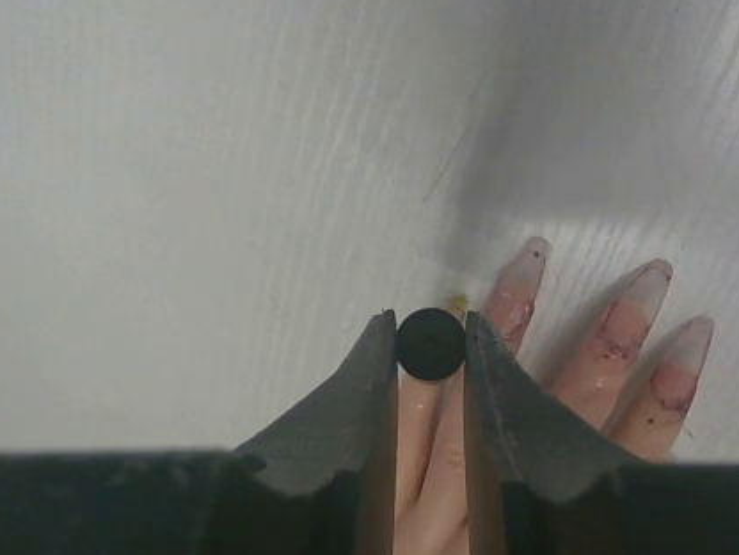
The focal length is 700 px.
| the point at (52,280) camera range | 242 millimeters |
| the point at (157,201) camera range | 209 millimeters |
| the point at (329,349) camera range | 214 millimeters |
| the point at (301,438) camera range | 84 millimeters |
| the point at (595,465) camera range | 71 millimeters |
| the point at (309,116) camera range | 176 millimeters |
